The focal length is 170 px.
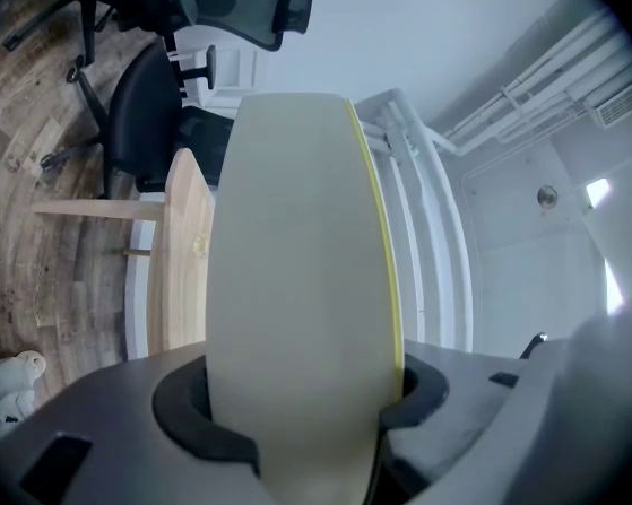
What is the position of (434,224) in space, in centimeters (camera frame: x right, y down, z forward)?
(86.9, -20.3, 111.5)

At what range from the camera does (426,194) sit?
45.58 inches

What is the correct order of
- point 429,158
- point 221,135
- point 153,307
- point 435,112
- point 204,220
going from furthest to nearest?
point 435,112, point 429,158, point 221,135, point 204,220, point 153,307

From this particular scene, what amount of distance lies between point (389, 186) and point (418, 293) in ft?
3.192

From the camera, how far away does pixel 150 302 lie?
0.243m

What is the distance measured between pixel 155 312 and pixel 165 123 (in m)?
0.874

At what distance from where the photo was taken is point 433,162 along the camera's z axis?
3.239 ft

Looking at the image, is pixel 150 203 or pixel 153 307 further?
pixel 150 203

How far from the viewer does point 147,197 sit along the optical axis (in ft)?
2.809

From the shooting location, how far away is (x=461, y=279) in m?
0.859

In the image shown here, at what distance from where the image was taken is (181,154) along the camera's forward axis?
267 mm

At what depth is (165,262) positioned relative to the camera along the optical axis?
248mm

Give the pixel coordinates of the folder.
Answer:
(297, 290)

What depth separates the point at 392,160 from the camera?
1469 mm

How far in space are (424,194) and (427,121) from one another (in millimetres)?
1243

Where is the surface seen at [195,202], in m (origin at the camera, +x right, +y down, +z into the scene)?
(-0.307, -0.128, 0.367)

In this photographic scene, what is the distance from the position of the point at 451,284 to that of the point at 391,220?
2.377 ft

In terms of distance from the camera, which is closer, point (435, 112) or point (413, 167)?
point (413, 167)
